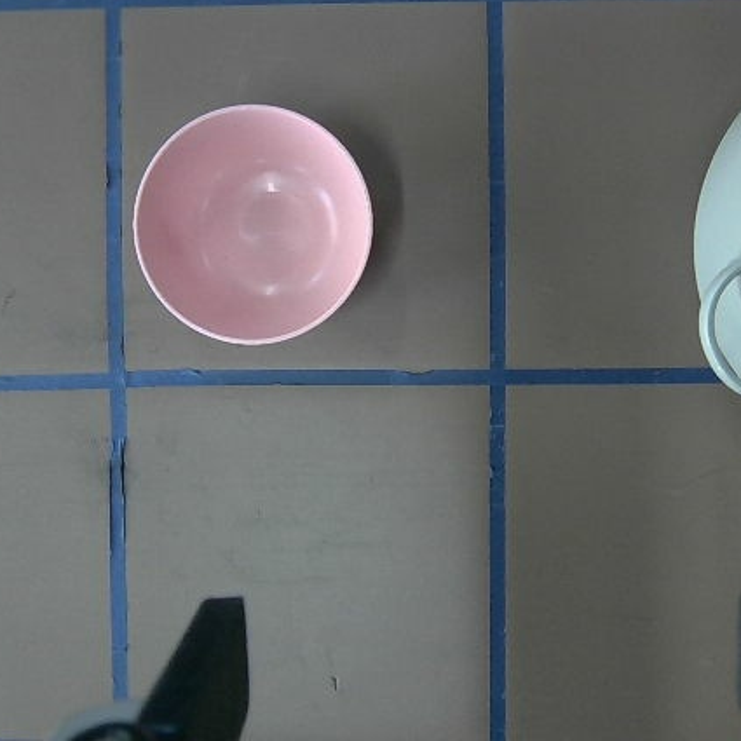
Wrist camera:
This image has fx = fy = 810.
| breadth of the pink bowl seen at [251, 210] | 134 millimeters |
| camera range to the pink bowl seen at [251, 210] | 502 millimeters |
